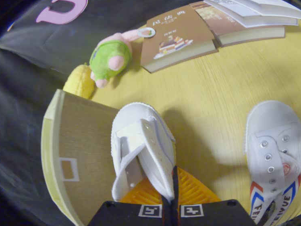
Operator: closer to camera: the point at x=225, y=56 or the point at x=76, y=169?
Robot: point at x=76, y=169
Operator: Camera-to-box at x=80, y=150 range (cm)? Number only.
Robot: 17.5
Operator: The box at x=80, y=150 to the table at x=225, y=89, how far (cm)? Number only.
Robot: 25.8
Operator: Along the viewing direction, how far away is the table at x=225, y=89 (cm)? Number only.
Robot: 19.1
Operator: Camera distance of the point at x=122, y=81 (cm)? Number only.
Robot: 37.0
